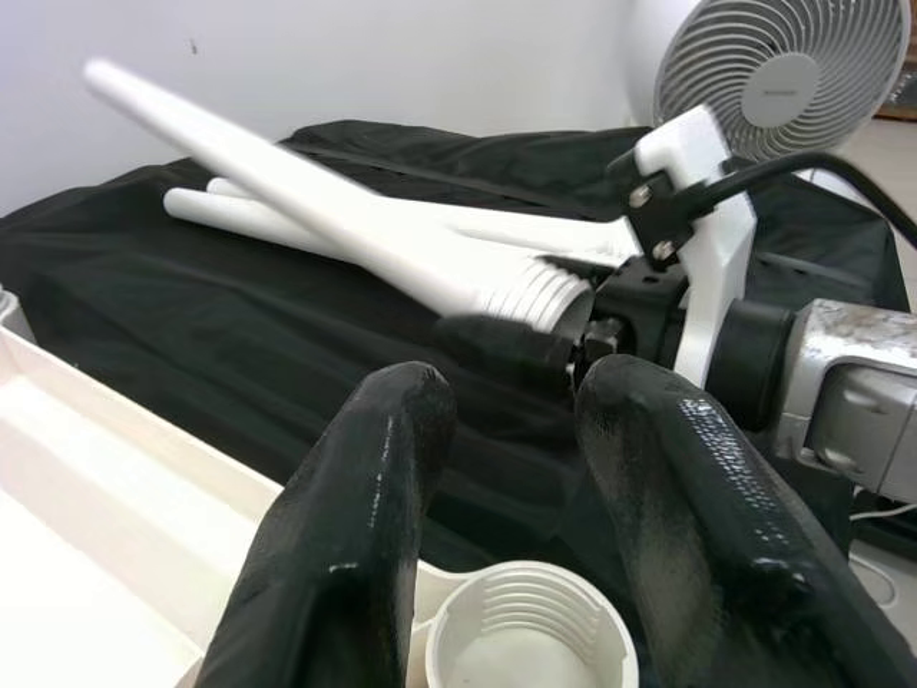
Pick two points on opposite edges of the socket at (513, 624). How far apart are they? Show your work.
Physical size: about 5.9 cm
Endpoints: (429, 624), (623, 624)
Size in the image = 623 - 429 = 194 px
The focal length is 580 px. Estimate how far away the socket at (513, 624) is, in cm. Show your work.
Depth = focal length * physical size / size in the image = 580 * 5.9 / 194 = 17.6 cm
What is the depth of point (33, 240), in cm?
43.2
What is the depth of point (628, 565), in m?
0.081
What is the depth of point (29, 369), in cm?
29.4
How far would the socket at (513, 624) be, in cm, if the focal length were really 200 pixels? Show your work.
Depth = focal length * physical size / size in the image = 200 * 5.9 / 194 = 6.1 cm
